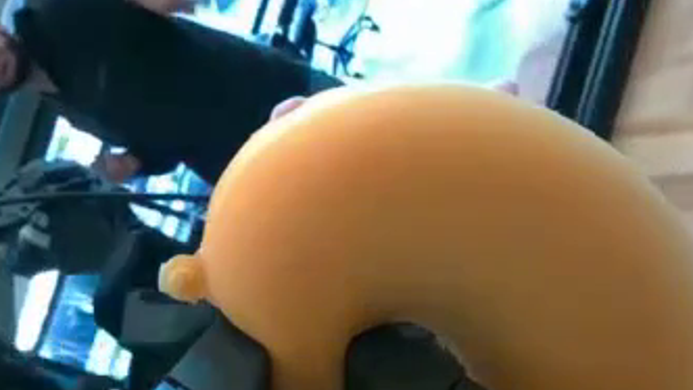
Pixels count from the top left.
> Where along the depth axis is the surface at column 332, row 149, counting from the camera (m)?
0.091 m
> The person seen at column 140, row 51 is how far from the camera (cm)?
131.7 cm
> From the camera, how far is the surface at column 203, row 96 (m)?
1.352 m
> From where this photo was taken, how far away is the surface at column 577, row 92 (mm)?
586 mm
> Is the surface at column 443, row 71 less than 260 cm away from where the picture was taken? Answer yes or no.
No
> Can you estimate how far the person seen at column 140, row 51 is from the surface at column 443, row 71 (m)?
2.491 m
